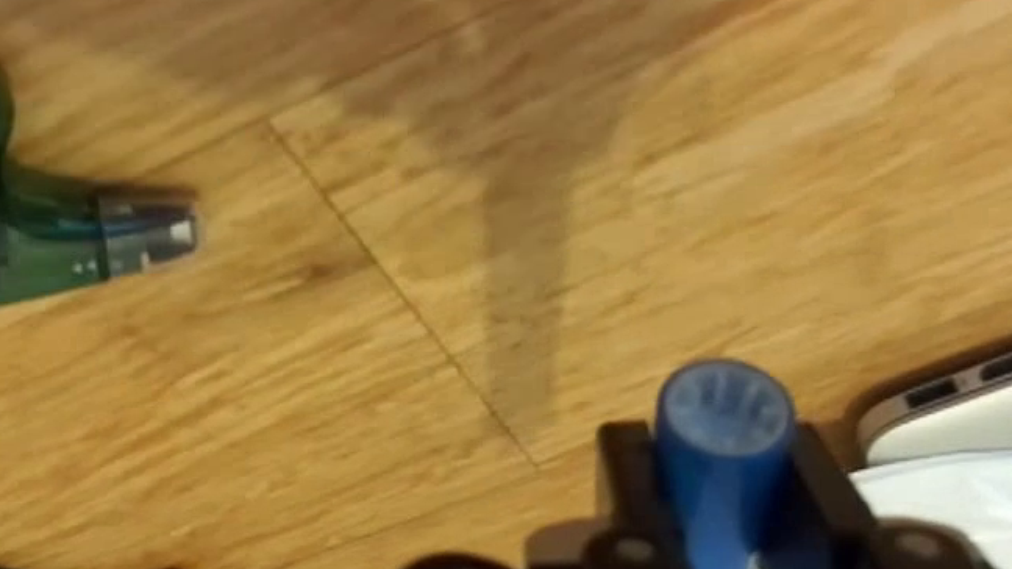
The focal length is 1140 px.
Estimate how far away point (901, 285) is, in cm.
26.9
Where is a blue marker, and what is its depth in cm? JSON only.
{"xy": [726, 405], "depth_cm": 15.9}
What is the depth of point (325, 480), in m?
0.30
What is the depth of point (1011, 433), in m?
0.30
